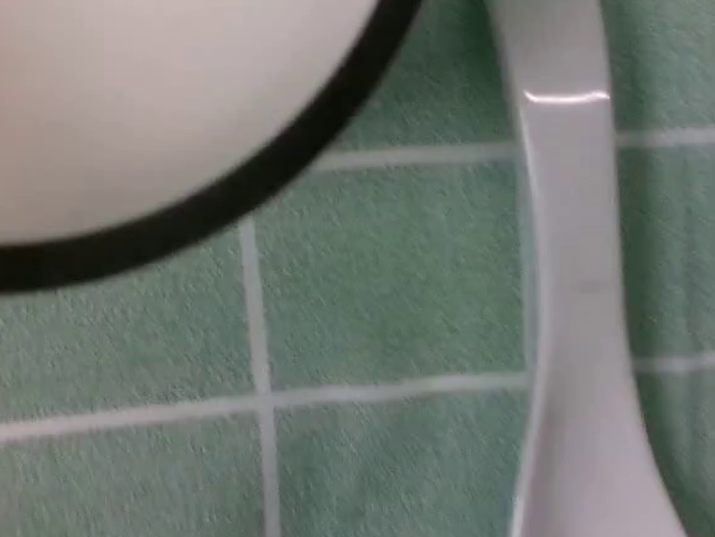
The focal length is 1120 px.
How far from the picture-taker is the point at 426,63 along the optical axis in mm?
186

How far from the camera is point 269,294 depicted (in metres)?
0.188

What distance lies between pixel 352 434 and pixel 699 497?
0.067 m

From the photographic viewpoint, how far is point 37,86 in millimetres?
154

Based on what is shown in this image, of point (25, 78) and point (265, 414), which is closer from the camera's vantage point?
point (25, 78)

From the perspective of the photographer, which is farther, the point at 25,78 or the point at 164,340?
the point at 164,340

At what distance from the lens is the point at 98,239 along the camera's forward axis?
0.131 m

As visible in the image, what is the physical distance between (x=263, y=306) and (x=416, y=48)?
0.050 meters

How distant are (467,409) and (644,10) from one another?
75 millimetres

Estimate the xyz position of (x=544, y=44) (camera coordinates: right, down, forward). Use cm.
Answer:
(3.0, -3.6, 18.1)

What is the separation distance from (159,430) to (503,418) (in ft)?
0.196

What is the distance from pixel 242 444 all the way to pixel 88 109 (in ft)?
0.220

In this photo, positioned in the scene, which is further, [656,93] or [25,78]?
[656,93]

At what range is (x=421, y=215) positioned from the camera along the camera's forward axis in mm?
190

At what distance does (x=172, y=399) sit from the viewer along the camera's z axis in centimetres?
19.0

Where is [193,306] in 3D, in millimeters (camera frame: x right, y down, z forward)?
(-27, 6, 186)

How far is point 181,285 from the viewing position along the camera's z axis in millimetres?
185

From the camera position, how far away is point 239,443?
0.627ft

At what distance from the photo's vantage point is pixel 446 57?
0.186m

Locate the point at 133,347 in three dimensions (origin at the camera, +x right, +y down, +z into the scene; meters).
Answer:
(-0.037, 0.013, 0.186)

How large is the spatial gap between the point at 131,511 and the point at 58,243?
2.91 inches
